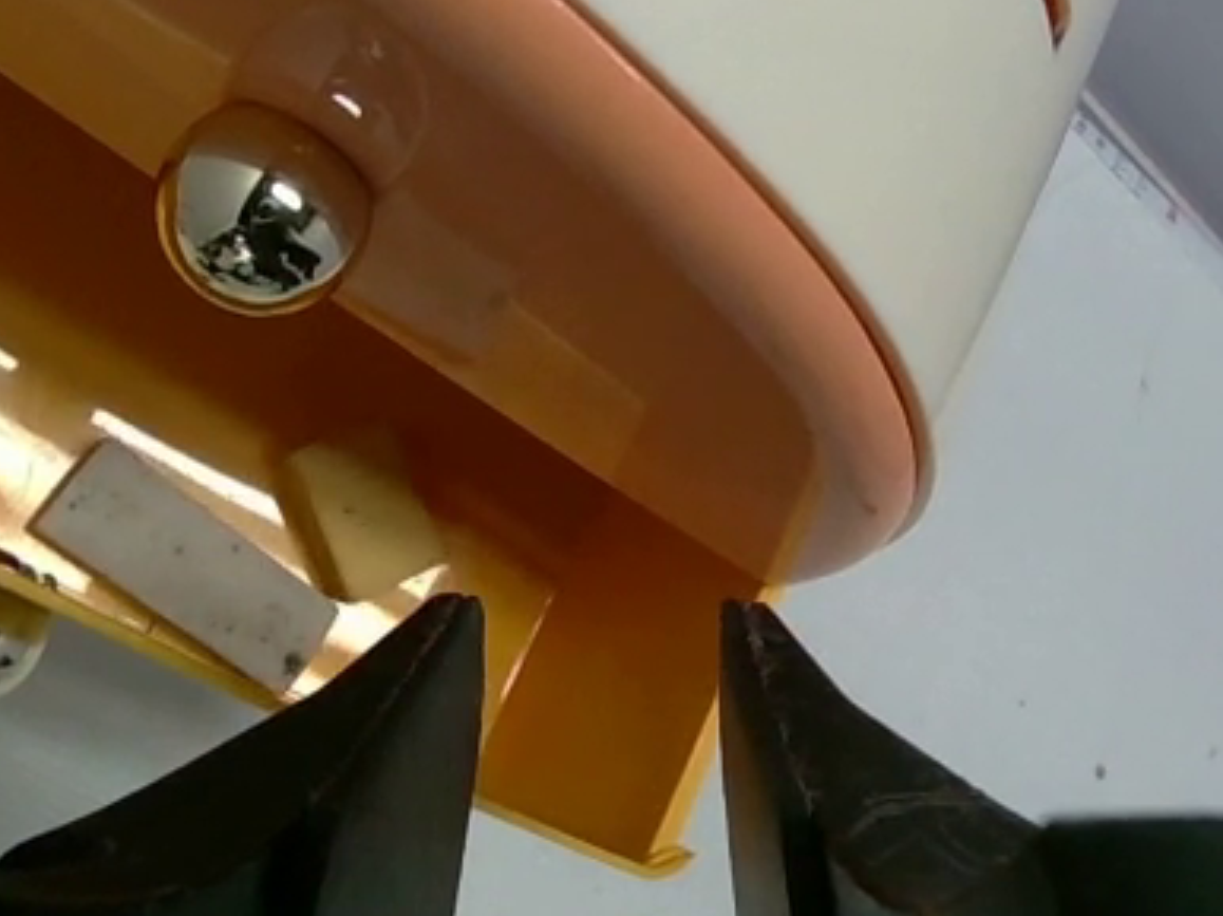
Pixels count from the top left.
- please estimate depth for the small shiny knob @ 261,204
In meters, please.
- 0.133 m
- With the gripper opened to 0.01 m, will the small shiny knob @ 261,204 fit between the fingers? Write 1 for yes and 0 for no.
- 0
